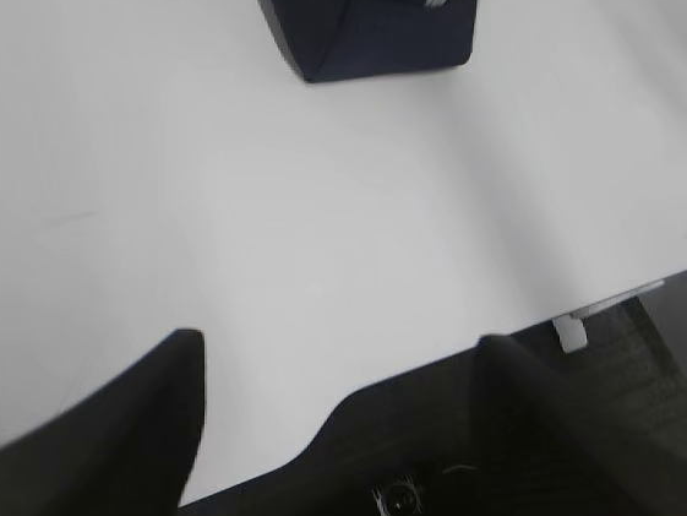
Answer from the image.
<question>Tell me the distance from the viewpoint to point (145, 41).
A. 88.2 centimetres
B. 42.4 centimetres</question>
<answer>B.</answer>
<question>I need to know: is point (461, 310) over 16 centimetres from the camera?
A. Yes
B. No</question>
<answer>A.</answer>
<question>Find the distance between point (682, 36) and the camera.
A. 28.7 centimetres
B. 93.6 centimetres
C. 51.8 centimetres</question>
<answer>C.</answer>
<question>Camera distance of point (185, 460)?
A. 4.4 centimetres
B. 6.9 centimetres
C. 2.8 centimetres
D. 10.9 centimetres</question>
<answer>D.</answer>
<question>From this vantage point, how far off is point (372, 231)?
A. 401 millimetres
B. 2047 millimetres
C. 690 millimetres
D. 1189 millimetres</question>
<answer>A.</answer>
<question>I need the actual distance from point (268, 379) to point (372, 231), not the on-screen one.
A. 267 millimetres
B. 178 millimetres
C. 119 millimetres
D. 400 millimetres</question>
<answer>C.</answer>
